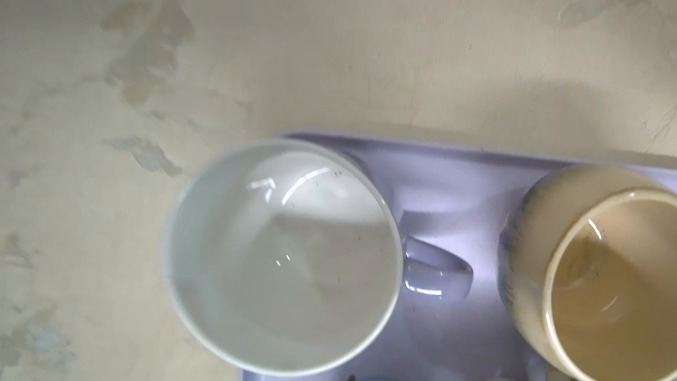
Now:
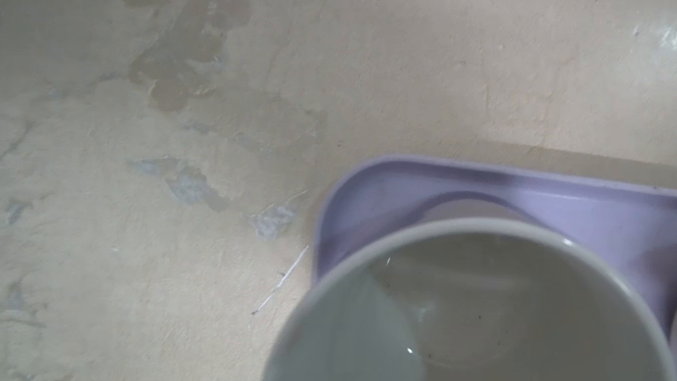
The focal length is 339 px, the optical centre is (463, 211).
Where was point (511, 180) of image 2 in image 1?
[384, 146]
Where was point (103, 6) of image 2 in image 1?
[85, 30]
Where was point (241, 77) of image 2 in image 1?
[189, 79]
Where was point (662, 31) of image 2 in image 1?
[488, 44]
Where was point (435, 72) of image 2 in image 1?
[330, 74]
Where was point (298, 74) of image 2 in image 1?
[231, 76]
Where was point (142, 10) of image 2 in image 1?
[114, 32]
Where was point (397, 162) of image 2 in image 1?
[304, 136]
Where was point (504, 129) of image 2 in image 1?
[382, 112]
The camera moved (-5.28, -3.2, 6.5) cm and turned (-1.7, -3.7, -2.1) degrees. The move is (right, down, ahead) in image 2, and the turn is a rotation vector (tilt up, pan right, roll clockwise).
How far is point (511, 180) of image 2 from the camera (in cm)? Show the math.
Same point in image 1: (384, 146)
Lens distortion: small
With the camera's turn undone = (384, 146) rotated by (1.7, 3.7, 2.1) degrees = (409, 134)
Parallax in x = 409 - 511 = -102 px
Pixels from centre = 409 - 463 = -54 px
Depth = (focal length · move right - pixels from centre · move ahead) / parallax = (339 · (-5.28) - (-54) · 6.5) / (-102) = (-1789.92 - (-351)) / (-102) = -1438.92 / (-102) = 14.1 cm
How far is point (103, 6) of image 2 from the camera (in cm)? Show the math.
Same point in image 1: (85, 30)
Lens distortion: small, but non-square pixels can throw off triangulation
Depth ≈ 13.5 cm
